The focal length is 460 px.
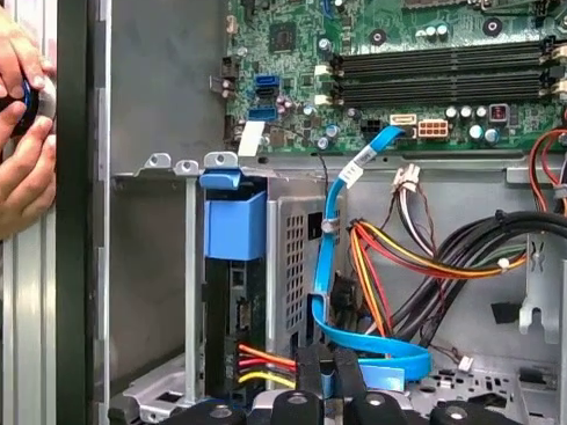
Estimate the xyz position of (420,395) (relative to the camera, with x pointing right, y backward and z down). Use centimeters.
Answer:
(8.3, -28.0, 11.1)

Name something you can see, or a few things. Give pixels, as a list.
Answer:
- blue data cable (357, 338)

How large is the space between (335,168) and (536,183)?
136mm

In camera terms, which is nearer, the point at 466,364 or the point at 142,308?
the point at 142,308

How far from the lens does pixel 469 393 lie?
0.285m

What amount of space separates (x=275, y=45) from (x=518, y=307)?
0.255 m

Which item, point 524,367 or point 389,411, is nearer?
point 389,411

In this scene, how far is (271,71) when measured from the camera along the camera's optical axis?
0.348 m

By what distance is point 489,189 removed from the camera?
12.01 inches

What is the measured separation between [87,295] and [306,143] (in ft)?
0.610

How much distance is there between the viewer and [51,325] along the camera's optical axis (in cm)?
47.1

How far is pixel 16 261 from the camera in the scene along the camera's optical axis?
485mm

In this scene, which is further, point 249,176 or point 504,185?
point 504,185

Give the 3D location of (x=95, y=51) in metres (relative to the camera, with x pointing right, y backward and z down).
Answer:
(-0.090, -0.218, -0.077)

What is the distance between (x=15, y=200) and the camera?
43.4 centimetres

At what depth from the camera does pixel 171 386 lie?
251 millimetres

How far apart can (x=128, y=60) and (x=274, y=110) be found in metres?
0.114

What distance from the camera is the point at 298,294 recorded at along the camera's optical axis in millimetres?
249
